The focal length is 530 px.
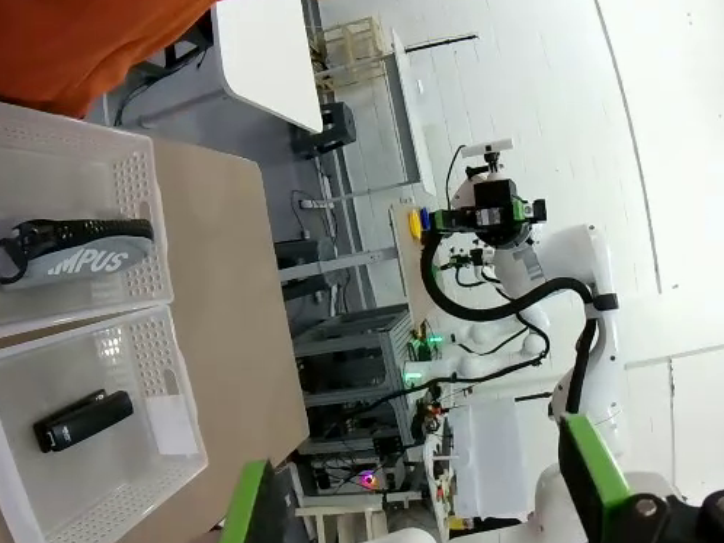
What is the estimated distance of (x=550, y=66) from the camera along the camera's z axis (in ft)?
13.246

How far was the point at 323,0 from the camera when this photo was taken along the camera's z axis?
4558 millimetres

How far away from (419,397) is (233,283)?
1.849m

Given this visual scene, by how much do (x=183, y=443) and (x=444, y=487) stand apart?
2.213 meters

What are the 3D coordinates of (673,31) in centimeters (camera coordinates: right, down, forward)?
(262.4, -212.1, 364.8)

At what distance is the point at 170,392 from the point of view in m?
0.627

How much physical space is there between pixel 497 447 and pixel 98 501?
2.261 metres

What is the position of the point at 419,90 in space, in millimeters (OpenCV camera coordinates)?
(475, -1562, 4349)

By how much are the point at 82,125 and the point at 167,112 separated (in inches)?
37.08

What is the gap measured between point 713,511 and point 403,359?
253.1 cm

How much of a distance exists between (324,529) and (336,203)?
8.211 ft

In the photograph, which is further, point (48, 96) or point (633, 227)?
point (633, 227)

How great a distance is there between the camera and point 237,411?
855 mm

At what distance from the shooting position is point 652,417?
13.098 feet

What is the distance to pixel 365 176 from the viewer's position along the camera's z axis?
4.530 metres

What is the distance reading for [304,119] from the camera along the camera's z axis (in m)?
1.445

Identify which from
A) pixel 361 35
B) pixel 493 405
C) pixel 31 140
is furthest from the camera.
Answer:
pixel 361 35

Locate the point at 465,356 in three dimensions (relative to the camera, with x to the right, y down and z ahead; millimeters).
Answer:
(597, 489, 2972)

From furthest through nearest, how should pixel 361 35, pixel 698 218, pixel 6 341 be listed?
pixel 361 35 > pixel 698 218 > pixel 6 341

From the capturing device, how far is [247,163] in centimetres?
104.8

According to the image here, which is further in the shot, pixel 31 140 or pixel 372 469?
pixel 372 469

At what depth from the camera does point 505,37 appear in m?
4.123

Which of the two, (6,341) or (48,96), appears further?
(48,96)
